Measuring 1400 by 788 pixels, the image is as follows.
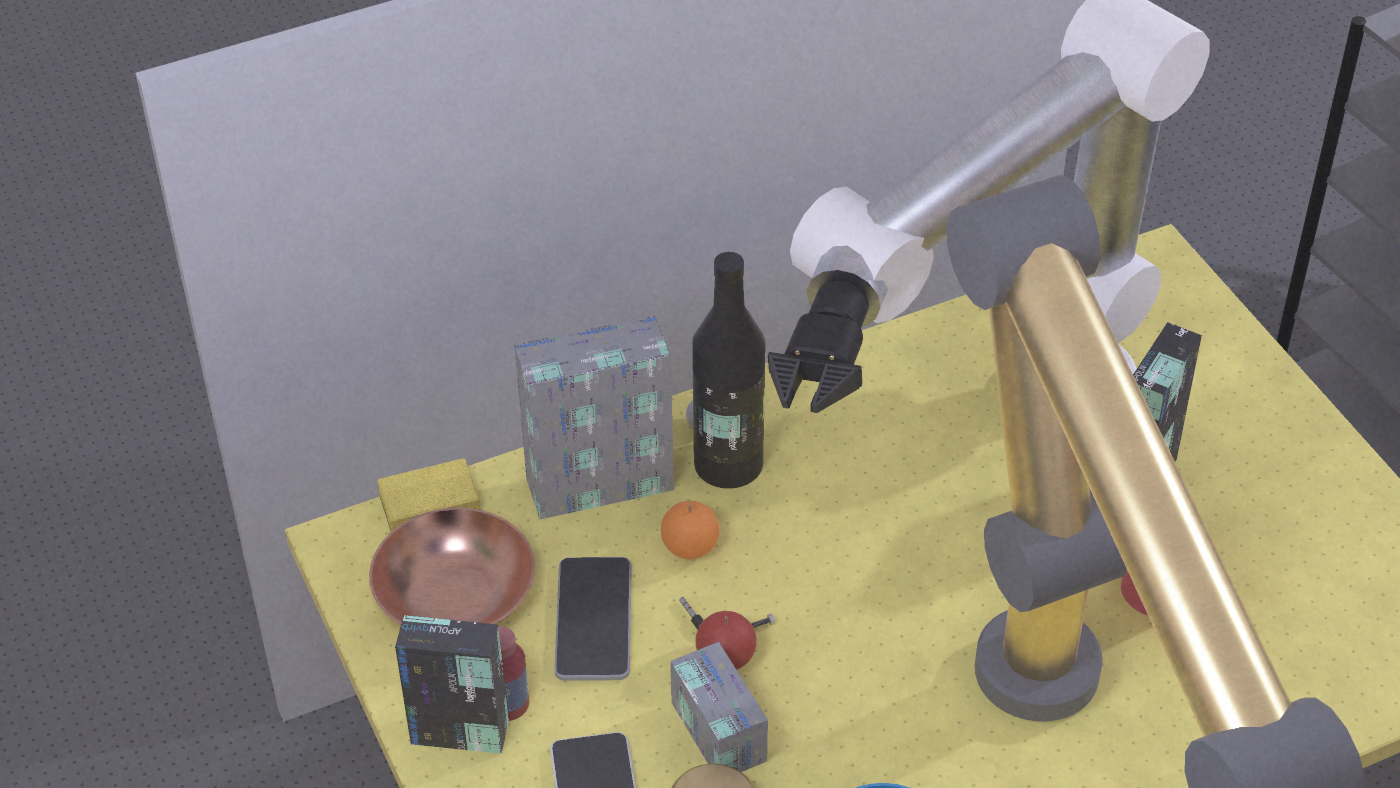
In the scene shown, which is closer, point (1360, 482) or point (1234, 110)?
point (1360, 482)

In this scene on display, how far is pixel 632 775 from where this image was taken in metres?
2.356

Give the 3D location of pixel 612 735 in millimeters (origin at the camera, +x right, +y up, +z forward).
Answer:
(-86, -337, 2388)

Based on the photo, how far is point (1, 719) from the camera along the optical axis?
3212mm

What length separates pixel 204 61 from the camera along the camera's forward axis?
2448mm

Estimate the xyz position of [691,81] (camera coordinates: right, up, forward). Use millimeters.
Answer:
(-10, 355, 2750)

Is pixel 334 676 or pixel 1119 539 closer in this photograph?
pixel 1119 539

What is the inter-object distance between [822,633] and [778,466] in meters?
0.234

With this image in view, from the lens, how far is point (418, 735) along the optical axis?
2379mm

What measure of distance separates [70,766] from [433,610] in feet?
2.928

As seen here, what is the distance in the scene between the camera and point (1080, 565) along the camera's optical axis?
2262 millimetres

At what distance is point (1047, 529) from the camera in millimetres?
2255

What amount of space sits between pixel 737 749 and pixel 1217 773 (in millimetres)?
583

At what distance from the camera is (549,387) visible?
2452mm

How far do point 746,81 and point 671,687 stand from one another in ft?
2.495

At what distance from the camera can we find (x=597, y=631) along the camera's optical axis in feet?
8.129

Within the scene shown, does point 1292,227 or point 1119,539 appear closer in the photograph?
point 1119,539
